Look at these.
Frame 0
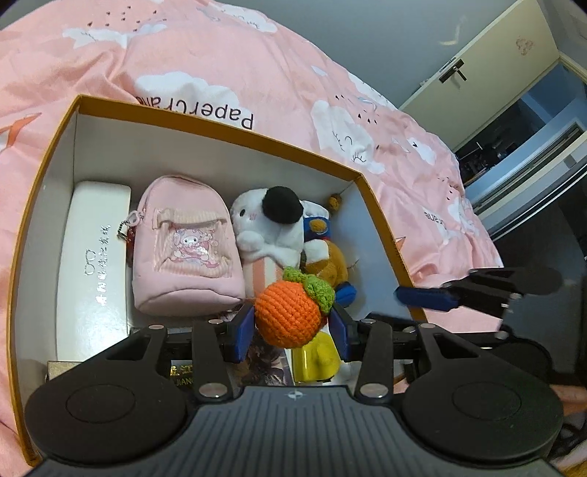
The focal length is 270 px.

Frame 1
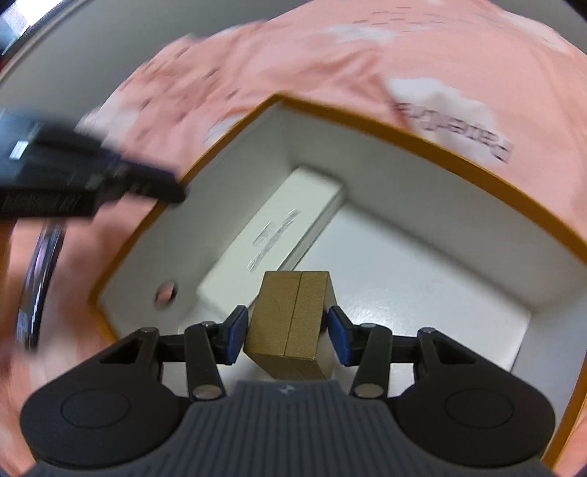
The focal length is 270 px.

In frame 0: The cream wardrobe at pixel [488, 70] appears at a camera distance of 137.7 cm.
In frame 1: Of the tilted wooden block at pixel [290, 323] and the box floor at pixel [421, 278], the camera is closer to the tilted wooden block.
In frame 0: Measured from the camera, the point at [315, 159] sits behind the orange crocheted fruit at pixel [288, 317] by 13.1 cm.
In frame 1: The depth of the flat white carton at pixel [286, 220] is 24.8 cm.
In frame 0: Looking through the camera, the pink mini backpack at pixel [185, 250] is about 19.2 cm away.
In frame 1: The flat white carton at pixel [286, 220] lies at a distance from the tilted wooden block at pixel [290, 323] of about 12.9 cm.
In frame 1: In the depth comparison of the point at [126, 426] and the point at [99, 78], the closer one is the point at [126, 426].
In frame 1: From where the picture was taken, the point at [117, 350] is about 6.9 cm away.
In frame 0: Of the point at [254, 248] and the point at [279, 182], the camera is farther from the point at [279, 182].
